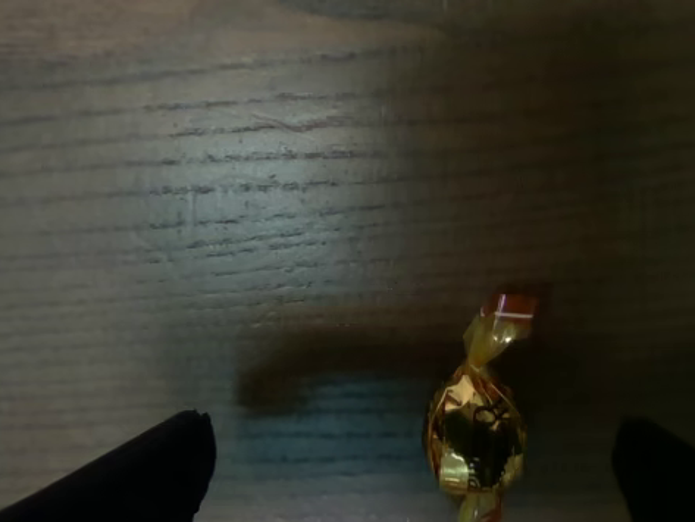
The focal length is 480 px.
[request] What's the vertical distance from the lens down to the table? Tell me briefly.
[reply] The lens's height over the table is 9.7 cm.
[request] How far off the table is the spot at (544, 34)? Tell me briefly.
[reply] Measured up from the table, the spot at (544, 34) is at 0.0 cm.
